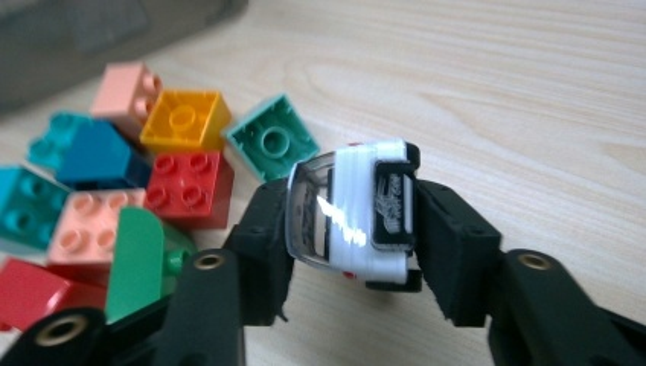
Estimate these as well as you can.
open gripper how much for one of the bricks? 3.5 cm
Need the farther of the small white toy car and the bricks from the camera. the bricks
